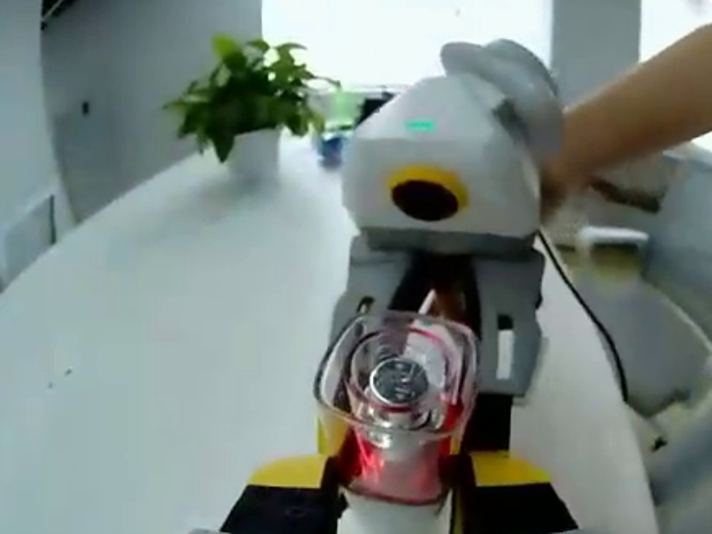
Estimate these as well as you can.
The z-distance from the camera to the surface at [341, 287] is 0.404 m.
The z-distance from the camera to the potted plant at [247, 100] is 0.651 m.
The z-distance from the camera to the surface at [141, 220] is 0.700 m.
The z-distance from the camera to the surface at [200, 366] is 0.308 m.
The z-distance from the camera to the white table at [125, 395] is 0.276 m.
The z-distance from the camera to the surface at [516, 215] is 0.106 m.
